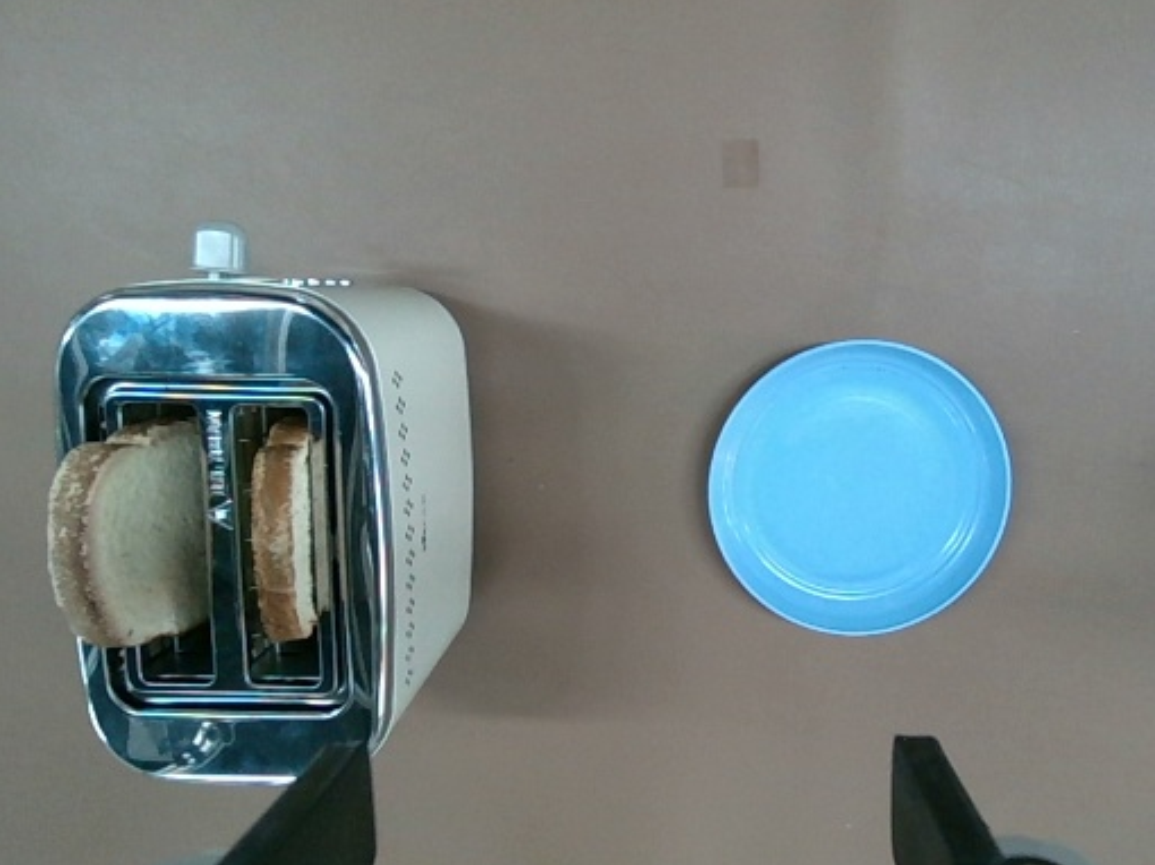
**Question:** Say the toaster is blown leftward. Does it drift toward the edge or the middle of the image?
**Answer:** The edge.

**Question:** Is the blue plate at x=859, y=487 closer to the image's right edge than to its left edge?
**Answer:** Yes.

